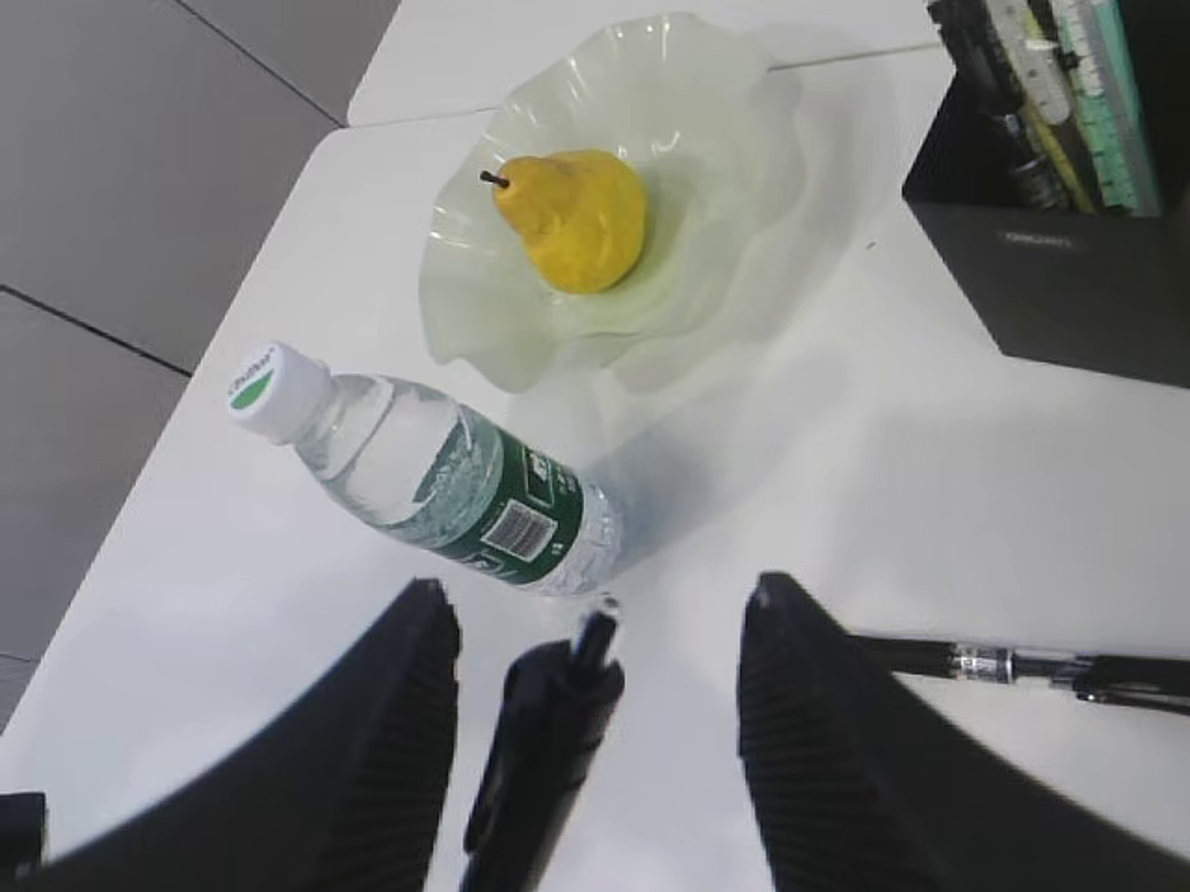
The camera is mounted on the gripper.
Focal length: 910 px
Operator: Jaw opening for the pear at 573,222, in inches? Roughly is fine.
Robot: roughly 3 in
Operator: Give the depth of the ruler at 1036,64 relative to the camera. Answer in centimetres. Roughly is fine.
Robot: roughly 27 cm
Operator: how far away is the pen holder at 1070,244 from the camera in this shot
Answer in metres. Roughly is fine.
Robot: roughly 0.25 m
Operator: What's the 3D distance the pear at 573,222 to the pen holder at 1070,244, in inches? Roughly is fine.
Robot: roughly 10 in
